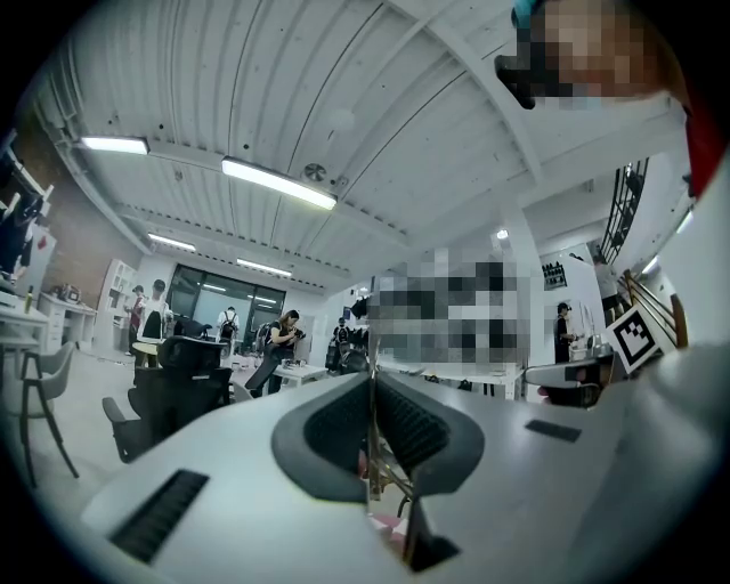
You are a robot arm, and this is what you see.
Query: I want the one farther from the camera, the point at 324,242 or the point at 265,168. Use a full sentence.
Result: In this photo, of the point at 324,242 and the point at 265,168, the more distant one is the point at 324,242.
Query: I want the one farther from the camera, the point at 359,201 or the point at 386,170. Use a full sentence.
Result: In this photo, of the point at 359,201 and the point at 386,170, the more distant one is the point at 359,201.
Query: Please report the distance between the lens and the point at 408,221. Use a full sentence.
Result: The point at 408,221 sits 2.4 m from the camera.
